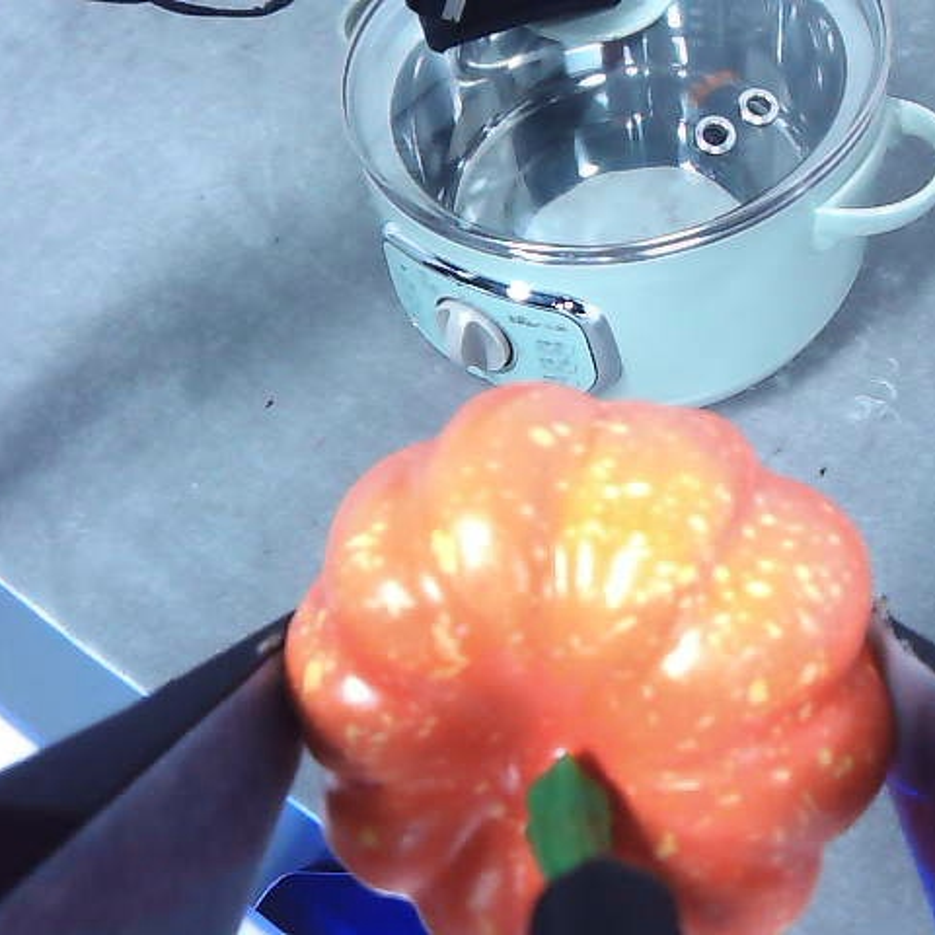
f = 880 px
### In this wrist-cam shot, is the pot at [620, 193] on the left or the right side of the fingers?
Right

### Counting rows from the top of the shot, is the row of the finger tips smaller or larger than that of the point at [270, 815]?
Smaller

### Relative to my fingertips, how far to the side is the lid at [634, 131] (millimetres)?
Right: 26 millimetres

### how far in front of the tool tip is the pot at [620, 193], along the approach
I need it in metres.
0.414 metres

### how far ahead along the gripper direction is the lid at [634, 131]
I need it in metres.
0.423 metres

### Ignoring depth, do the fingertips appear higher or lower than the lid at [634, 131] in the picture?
Lower

